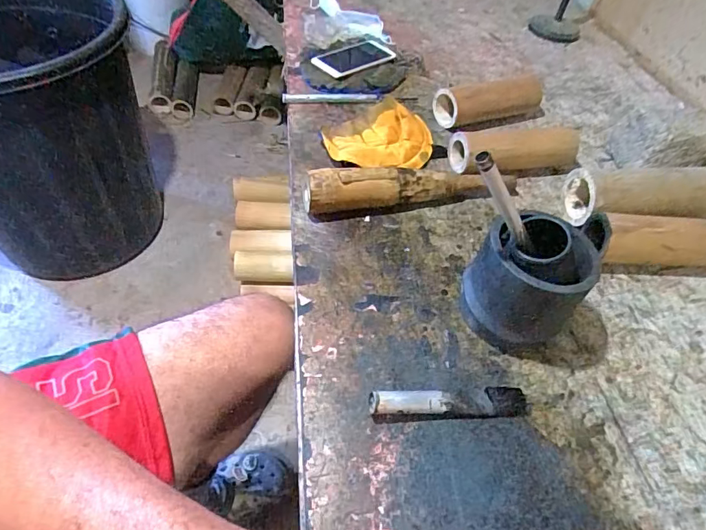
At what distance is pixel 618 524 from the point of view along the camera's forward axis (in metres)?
0.359

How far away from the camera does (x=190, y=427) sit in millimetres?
456

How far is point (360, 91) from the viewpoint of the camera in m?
0.724

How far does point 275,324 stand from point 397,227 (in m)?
0.181

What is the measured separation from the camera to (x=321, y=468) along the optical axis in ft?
1.205

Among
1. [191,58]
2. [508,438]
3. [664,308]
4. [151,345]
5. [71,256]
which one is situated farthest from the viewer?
[191,58]

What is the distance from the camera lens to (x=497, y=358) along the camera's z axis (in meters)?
0.448

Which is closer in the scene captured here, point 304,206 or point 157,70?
point 304,206

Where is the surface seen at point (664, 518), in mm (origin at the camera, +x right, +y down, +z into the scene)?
(253, 205, 364)

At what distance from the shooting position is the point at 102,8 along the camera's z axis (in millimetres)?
947

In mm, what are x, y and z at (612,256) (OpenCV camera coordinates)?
(303, -10, 528)

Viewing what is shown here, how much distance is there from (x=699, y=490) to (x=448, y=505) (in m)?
0.221

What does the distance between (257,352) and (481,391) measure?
23.2 cm

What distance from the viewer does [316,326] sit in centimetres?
44.9

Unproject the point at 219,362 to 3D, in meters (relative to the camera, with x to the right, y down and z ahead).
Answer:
(-0.135, 0.098, 0.469)

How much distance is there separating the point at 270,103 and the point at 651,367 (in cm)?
132.1

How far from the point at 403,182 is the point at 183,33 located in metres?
1.383

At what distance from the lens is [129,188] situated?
1075 mm

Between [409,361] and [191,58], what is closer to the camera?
[409,361]

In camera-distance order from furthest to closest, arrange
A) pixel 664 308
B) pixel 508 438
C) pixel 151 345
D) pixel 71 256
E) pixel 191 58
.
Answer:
pixel 191 58 > pixel 71 256 > pixel 664 308 > pixel 151 345 > pixel 508 438

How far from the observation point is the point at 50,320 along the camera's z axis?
1.059 m

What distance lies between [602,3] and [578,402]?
1.012 m
